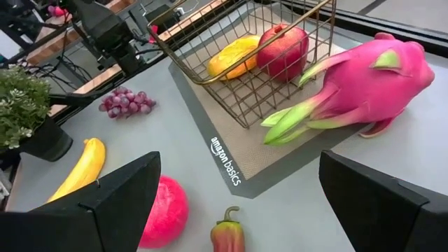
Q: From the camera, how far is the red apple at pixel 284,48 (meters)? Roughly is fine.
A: The depth is 0.31 meters.
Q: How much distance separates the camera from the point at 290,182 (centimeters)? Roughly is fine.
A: Estimated at 26 centimeters.
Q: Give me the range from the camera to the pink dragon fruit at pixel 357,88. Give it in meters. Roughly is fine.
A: The camera is 0.22 meters from the pink dragon fruit at pixel 357,88.
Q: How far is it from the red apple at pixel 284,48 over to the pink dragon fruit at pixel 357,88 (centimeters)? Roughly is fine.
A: Roughly 12 centimeters in a straight line.
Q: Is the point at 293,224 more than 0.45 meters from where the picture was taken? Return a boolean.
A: False
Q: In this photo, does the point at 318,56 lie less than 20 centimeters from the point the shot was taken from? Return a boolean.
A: False
